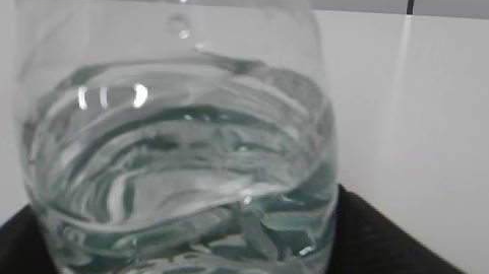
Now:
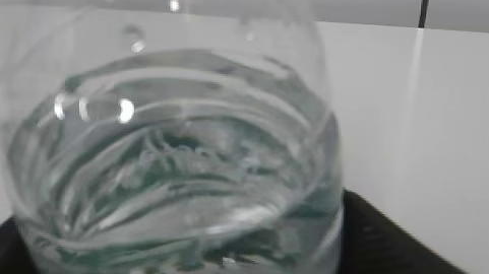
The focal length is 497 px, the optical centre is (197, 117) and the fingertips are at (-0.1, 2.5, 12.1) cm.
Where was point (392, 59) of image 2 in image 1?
[382, 46]
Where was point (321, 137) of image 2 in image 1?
[320, 124]
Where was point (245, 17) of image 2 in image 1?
[247, 8]
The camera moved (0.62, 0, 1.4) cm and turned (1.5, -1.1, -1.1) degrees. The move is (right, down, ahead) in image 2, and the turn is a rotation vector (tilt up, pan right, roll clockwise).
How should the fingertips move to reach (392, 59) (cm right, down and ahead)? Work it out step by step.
Same point in image 1: (382, 46)
Lens distortion: small
Without the rotation = (382, 46) rotated by (-1.5, 1.1, 1.1) degrees = (394, 62)
Disparity in y = 62 - 59 = 3 px, too small to triangulate
Depth: about 30.7 cm
Right of the camera = (x - centre x) * depth / focal length = (392 - 197) * 30.7 / 497 = 12.0 cm
Down from the camera = (y - centre y) * depth / focal length = (59 - 117) * 30.7 / 497 = -3.6 cm
From the fingertips = (right, down, depth) - fingertips = (12.0, -3.6, 30.7) - (-0.1, 2.5, 12.1) = (12.1, -6.1, 18.6) cm
Between the fingers? no
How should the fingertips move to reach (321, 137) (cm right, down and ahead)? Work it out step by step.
Same point in image 1: (320, 124)
Lens distortion: small
Without the rotation = (320, 124) rotated by (-1.5, 1.1, 1.1) degrees = (330, 140)
Disparity in x = 330 - 321 = 9 px, too small to triangulate
Depth: about 25.2 cm
Right of the camera = (x - centre x) * depth / focal length = (321 - 197) * 25.2 / 497 = 6.3 cm
Down from the camera = (y - centre y) * depth / focal length = (137 - 117) * 25.2 / 497 = 1.0 cm
From the fingertips = (right, down, depth) - fingertips = (6.3, 1.0, 25.2) - (-0.1, 2.5, 12.1) = (6.4, -1.5, 13.1) cm
Between the fingers? no
